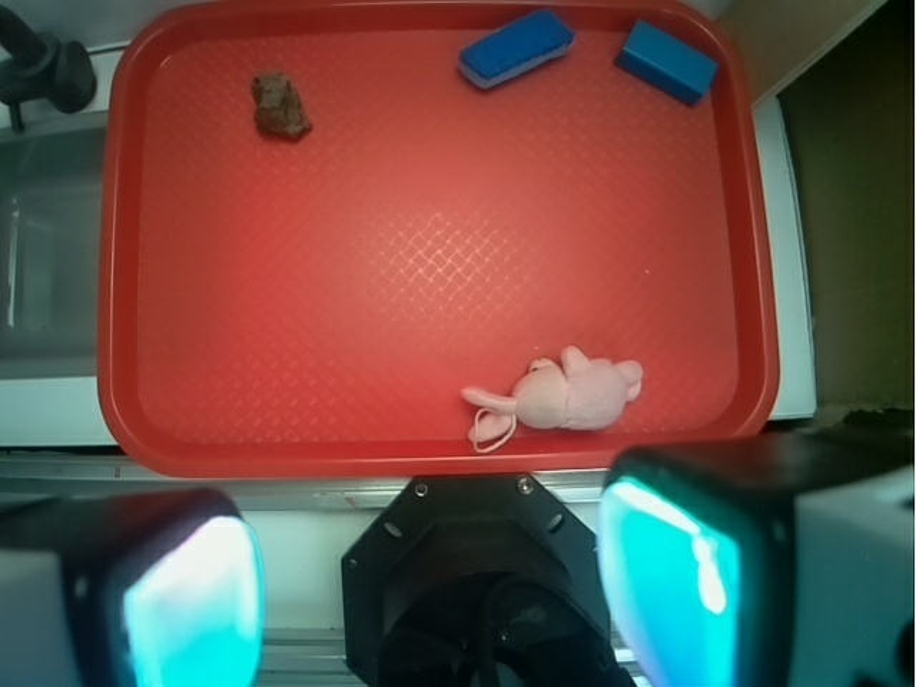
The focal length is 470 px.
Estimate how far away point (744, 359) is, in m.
0.28
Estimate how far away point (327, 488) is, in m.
0.28
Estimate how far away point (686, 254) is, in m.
0.29
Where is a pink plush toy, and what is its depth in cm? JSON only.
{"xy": [567, 395], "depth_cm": 26.0}
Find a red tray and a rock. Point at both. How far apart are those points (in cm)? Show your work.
Red tray: pixel (428, 256), depth ≈ 28.5 cm
Rock: pixel (279, 108), depth ≈ 26.1 cm
Offset in the image plane ≈ 11.7 cm
Depth offset = 28.5 − 26.1 = 2.4 cm
Straight-line distance = √(offset in the image plane² + depth offset²) = √(11.7² + 2.4²) = 11.9 cm
